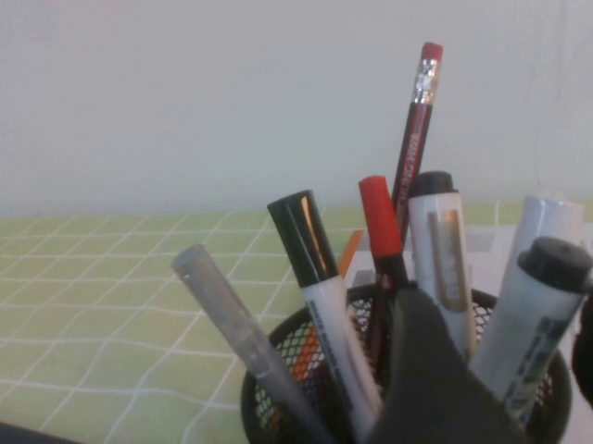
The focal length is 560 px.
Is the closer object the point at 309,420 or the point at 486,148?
the point at 309,420

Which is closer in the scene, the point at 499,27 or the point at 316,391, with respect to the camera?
the point at 316,391

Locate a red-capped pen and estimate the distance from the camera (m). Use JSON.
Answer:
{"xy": [382, 223], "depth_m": 0.185}

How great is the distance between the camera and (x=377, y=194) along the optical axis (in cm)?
18.5

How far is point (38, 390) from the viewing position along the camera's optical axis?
1.154ft

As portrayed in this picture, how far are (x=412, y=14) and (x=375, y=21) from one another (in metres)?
0.028

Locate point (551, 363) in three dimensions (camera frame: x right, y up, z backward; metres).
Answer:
(0.073, -0.038, -0.158)

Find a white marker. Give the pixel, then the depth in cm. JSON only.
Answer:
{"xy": [547, 300], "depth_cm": 12.3}

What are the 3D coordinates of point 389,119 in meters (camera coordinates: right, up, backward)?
(0.084, 0.091, -0.468)

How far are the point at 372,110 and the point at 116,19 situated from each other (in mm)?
242

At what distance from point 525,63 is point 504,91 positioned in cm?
2.4

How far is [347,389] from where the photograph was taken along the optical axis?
182 millimetres

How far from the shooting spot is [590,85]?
0.408 meters

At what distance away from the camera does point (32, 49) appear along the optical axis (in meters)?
0.544

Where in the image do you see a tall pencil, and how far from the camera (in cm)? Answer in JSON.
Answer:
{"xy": [414, 129], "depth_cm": 19.1}

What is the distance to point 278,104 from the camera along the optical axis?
0.490 metres

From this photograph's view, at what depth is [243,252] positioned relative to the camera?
461 mm

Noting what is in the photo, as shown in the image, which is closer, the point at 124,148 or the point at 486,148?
the point at 486,148

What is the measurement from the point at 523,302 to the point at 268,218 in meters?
0.389

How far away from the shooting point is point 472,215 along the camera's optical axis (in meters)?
0.460
